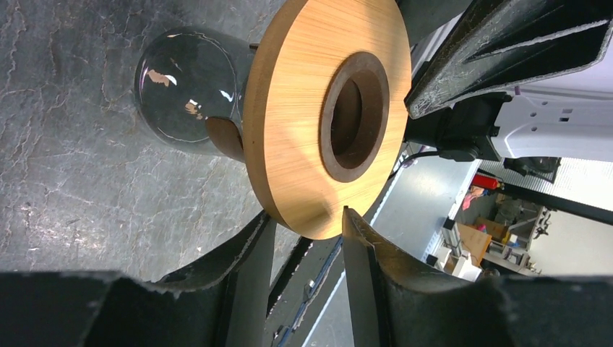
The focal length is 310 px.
the round wooden collar near 318,166 left/right from fingers - right 0.5 cm
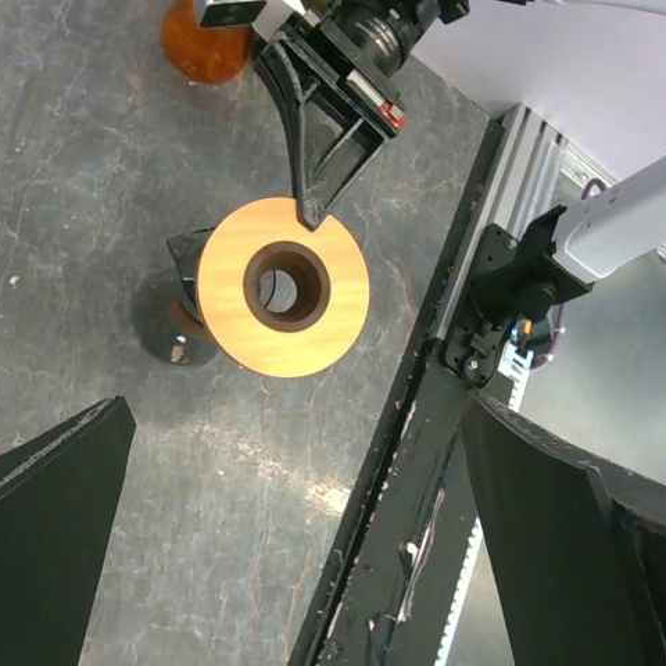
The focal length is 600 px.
the round wooden collar near 286,343 left/right from fingers - left 0.8 cm
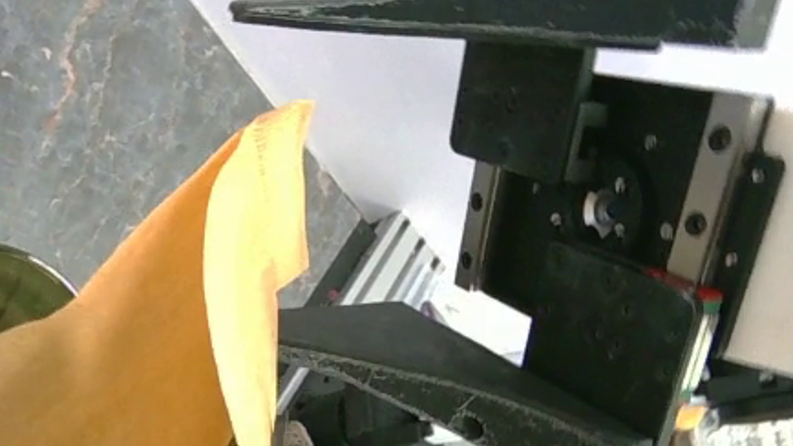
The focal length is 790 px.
the brown paper coffee filter near 139,410 left/right from fingers - left 2.4 cm
